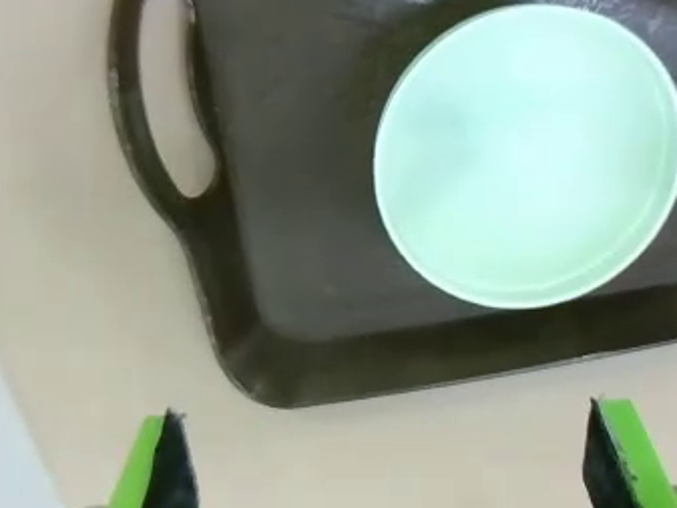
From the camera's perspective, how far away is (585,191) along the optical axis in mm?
268

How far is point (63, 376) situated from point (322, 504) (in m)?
0.156

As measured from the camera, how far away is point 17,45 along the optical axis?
11.13 inches

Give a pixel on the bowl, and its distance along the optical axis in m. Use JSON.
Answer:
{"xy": [529, 153], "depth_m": 0.271}

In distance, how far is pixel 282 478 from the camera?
382 mm

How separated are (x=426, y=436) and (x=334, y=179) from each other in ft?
0.496

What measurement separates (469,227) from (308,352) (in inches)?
4.24

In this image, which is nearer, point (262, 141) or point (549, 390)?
point (262, 141)

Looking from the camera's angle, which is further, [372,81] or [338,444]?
[338,444]

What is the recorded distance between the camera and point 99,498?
389 millimetres

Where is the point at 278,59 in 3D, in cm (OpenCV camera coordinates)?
(-2.5, -7.8, 28.5)

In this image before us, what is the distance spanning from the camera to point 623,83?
24.3 centimetres

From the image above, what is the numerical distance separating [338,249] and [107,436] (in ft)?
0.542

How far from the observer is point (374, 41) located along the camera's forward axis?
0.283m

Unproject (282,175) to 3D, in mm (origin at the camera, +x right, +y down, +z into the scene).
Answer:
(-24, -33, 306)

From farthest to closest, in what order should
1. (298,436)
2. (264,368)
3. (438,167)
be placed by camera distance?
(298,436) > (264,368) > (438,167)

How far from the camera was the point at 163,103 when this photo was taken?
292 mm

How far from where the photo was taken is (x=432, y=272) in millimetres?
268
